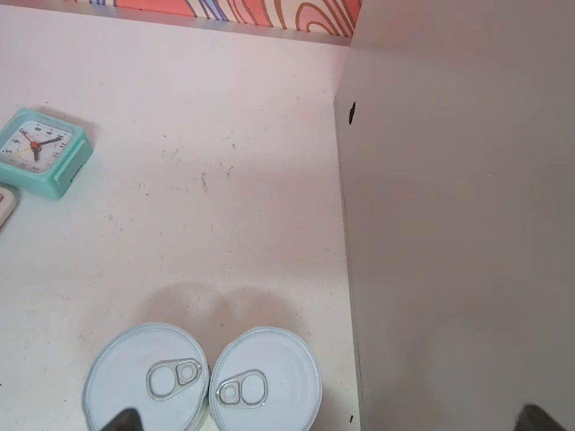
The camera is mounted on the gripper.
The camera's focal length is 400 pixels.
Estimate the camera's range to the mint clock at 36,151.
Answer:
Around 37.2 centimetres
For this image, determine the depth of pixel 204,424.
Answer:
Around 31.3 centimetres
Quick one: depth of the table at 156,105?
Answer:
Around 44.0 centimetres
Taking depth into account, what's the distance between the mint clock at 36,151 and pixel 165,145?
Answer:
Around 10.7 centimetres
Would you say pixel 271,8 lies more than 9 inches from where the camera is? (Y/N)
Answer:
Y
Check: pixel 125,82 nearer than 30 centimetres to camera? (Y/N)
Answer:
N
